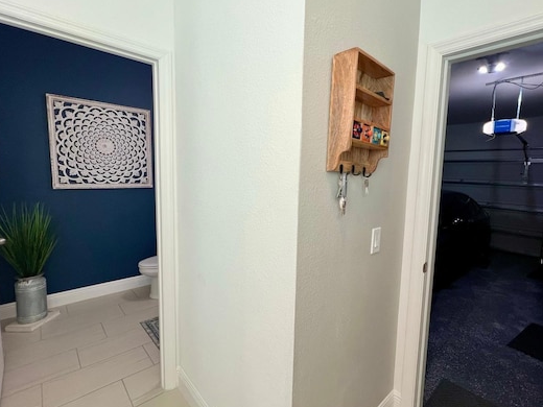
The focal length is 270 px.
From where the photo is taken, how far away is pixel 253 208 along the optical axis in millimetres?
1062

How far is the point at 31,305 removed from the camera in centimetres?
251

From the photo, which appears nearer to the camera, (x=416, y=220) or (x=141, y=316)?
(x=416, y=220)

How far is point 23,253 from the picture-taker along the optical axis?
8.12 feet

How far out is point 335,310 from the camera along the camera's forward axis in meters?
1.08

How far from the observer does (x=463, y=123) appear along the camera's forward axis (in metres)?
5.19

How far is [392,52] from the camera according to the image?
1178 millimetres

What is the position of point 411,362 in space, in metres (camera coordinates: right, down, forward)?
(0.80, 0.90, 1.46)

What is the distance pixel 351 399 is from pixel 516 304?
2.77m

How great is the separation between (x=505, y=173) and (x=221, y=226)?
5646 millimetres

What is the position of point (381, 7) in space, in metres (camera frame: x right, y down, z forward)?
(0.46, -0.81, 1.09)

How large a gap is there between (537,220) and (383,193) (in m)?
5.11

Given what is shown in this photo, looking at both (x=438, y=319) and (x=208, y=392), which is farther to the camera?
(x=438, y=319)

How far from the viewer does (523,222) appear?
4.47m

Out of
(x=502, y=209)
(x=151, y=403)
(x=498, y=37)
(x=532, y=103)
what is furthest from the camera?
(x=502, y=209)

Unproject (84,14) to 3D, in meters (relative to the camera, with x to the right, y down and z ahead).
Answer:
(-0.84, -0.86, 1.32)

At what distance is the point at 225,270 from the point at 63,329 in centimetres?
209

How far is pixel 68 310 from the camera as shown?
9.04 ft

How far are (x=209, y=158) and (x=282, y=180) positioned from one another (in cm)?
53

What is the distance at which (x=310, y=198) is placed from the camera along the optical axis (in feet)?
2.99

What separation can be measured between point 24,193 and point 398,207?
312cm

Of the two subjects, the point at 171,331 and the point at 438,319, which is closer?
the point at 171,331

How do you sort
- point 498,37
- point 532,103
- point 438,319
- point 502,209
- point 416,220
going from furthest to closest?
point 502,209, point 532,103, point 438,319, point 416,220, point 498,37
